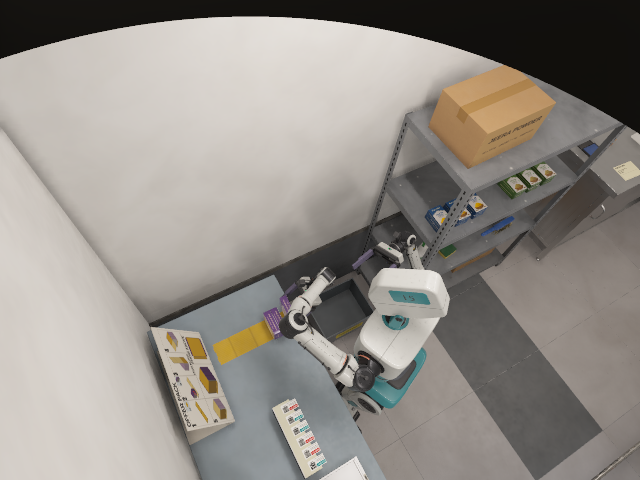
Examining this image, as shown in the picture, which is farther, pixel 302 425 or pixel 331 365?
pixel 302 425

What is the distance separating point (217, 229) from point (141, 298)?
51.0cm

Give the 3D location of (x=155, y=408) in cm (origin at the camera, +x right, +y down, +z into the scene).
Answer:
(-53.9, 55.2, 144.1)

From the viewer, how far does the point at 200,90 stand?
126.5 centimetres

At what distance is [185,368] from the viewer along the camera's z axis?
1732 millimetres

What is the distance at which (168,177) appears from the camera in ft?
4.86

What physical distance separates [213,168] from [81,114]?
0.49 metres

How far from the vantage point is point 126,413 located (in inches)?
41.53

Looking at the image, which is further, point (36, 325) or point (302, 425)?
point (302, 425)

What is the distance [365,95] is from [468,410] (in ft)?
6.79

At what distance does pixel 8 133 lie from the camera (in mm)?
1083

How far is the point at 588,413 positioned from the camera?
2777mm

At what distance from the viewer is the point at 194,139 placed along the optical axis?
1.40 meters

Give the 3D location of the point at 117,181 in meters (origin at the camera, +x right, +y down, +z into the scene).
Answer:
(-0.636, -0.184, 1.382)

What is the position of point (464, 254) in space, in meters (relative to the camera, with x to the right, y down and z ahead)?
(0.867, 0.087, 2.641)

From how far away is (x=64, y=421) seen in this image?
675 mm

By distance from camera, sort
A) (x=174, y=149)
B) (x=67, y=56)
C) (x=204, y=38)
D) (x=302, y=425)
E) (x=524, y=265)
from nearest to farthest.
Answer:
1. (x=67, y=56)
2. (x=204, y=38)
3. (x=174, y=149)
4. (x=302, y=425)
5. (x=524, y=265)

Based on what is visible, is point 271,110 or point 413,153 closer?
point 271,110

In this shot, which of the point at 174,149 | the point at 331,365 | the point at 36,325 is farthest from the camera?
the point at 331,365

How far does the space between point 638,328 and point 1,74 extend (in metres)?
3.77

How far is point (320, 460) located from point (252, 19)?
153.1 centimetres

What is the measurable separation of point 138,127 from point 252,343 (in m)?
1.08

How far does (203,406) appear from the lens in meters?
1.68
